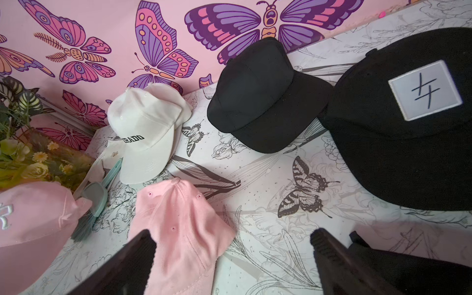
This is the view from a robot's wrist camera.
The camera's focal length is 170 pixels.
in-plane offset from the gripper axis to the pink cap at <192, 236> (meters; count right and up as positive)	-0.05, -0.11
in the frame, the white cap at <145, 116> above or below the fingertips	above
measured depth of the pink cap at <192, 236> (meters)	0.22
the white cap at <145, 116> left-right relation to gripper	left
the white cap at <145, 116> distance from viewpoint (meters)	0.34
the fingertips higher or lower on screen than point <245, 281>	higher
